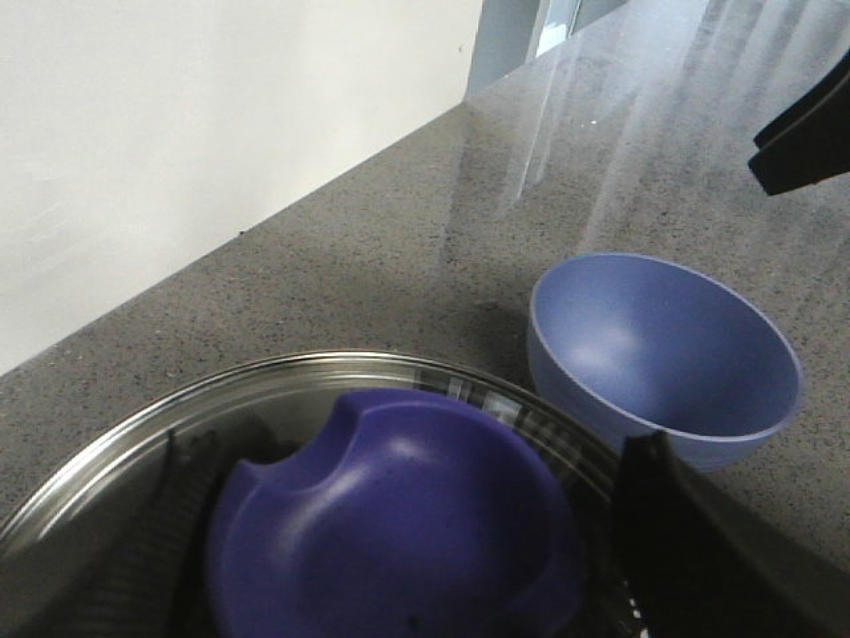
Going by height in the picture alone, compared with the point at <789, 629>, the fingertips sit higher.
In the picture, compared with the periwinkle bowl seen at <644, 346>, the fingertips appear lower.
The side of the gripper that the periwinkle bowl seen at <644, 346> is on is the right.
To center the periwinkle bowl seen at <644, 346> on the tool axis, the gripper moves 0.144 m right and 0.107 m down.
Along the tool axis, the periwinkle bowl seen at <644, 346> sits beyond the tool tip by 0.282 m.
